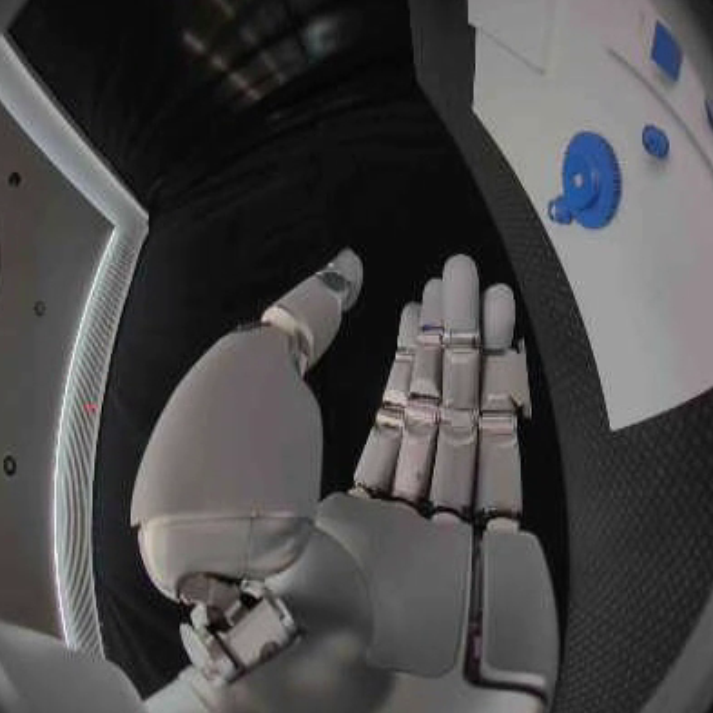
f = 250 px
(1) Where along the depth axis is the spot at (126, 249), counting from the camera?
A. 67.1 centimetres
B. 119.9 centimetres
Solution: B
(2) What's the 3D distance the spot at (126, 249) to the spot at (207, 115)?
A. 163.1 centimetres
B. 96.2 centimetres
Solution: B
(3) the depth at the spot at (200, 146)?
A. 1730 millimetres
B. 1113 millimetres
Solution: B
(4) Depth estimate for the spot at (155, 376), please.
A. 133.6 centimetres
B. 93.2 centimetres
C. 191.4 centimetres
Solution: B
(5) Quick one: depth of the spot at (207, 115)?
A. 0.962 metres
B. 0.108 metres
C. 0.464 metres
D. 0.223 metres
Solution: A
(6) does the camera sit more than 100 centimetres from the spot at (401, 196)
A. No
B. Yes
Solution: A
